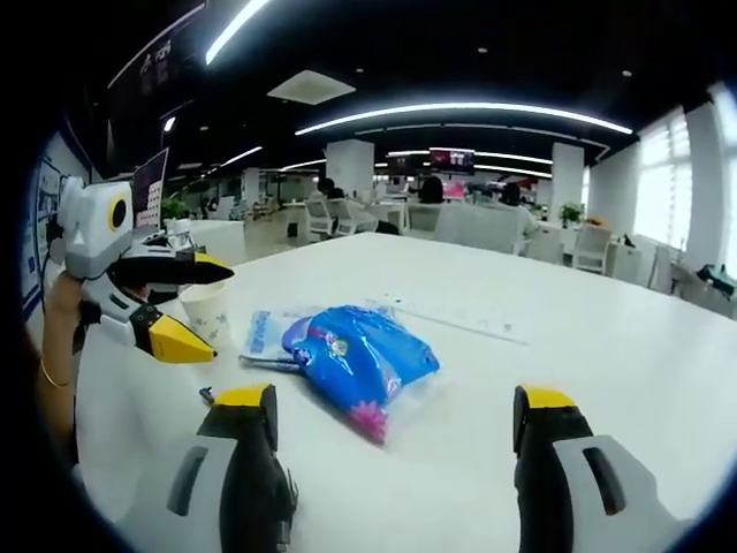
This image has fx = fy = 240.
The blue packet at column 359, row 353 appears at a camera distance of 0.211 meters.
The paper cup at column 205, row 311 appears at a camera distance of 0.242 meters.
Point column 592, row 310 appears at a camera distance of 0.415 meters.
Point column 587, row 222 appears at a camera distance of 2.118 meters.
